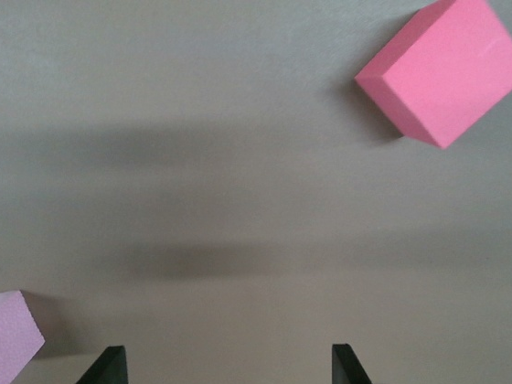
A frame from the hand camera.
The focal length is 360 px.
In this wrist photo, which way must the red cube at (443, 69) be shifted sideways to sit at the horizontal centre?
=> left
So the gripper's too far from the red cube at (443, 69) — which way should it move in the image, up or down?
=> up
